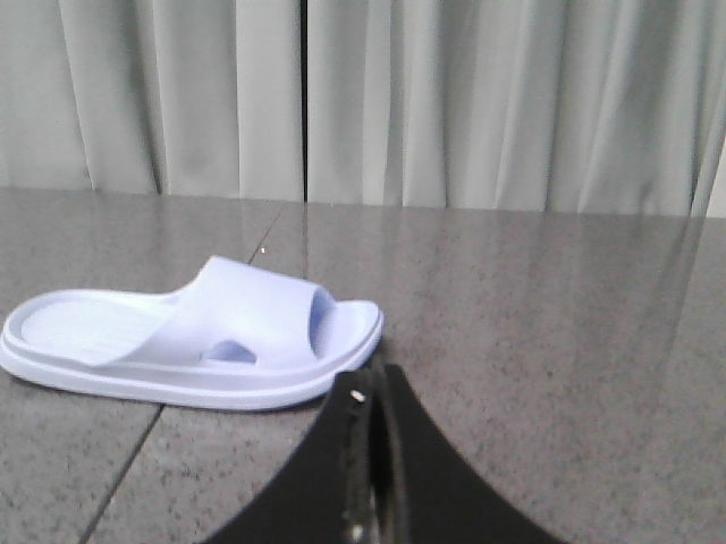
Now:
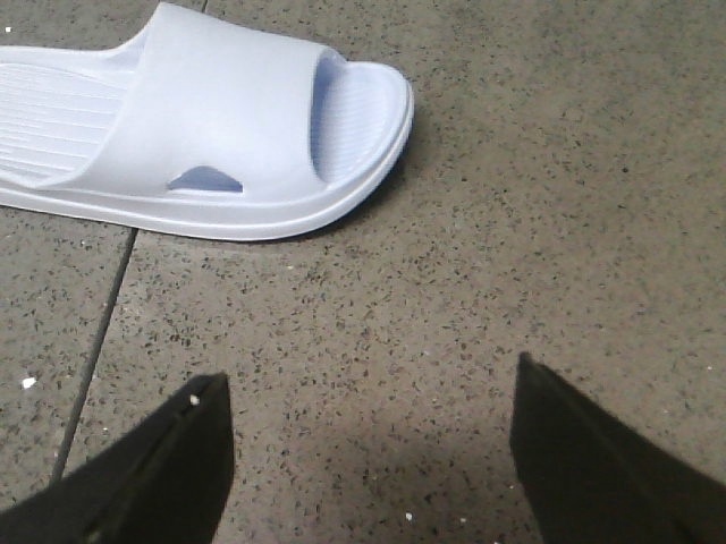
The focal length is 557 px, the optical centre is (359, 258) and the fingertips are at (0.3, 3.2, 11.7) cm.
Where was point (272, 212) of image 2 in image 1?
[278, 378]
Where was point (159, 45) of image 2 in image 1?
[208, 277]
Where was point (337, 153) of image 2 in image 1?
[327, 345]
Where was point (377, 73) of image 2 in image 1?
[357, 306]
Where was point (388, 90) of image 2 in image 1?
[365, 313]
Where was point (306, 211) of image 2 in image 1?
[303, 378]
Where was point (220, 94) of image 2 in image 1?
[248, 299]
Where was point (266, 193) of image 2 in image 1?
[274, 363]
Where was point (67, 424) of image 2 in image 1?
[82, 533]
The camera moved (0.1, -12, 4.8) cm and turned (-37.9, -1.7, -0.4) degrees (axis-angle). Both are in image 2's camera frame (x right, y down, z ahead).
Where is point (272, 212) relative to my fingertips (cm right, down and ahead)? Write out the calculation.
In image 1: (278, 378)
Lens distortion: small
With the camera's turn undone = (278, 378) rotated by (37.9, 1.7, 0.4) degrees = (290, -11)
Disparity in y = -11 − 212 = -223 px
Pixels from centre = -11 − 258 = -269 px
Depth = (focal length × move down − pixels from centre × move ahead) / disparity = (557 × (-12) − (-269) × 4.8) / (-223) = (-6684 − (-1291.2)) / (-223) = -5392.8 / (-223) = 24.2 cm
Right of the camera = (x − centre x) × depth / focal length = (272 − 359) × 24.2 / 557 = -3.8 cm
Down from the camera = (y − centre y) × depth / focal length = (212 − 258) × 24.2 / 557 = -2.0 cm
From the fingertips = (right, down, depth) − fingertips = (-3.8, -2.0, 24.2) − (0.3, 3.2, 11.7) = (-4.1, -5.2, 12.5) cm
Is that point where the fingertips would close? no
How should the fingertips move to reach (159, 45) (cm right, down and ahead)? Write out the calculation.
In image 1: (208, 277)
Lens distortion: small
With the camera's turn undone = (208, 277) rotated by (37.9, 1.7, 0.4) degrees = (195, -146)
Disparity in y = -146 − 45 = -191 px
Pixels from centre = -146 − 258 = -404 px
Depth = (focal length × move down − pixels from centre × move ahead) / disparity = (557 × (-12) − (-404) × 4.8) / (-191) = (-6684 − (-1939.2)) / (-191) = -4744.8 / (-191) = 24.8 cm
Right of the camera = (x − centre x) × depth / focal length = (159 − 359) × 24.8 / 557 = -8.9 cm
Down from the camera = (y − centre y) × depth / focal length = (45 − 258) × 24.8 / 557 = -9.5 cm
From the fingertips = (right, down, depth) − fingertips = (-8.9, -9.5, 24.8) − (0.3, 3.2, 11.7) = (-9.2, -12.7, 13.1) cm
Is that point where the fingertips would close? no
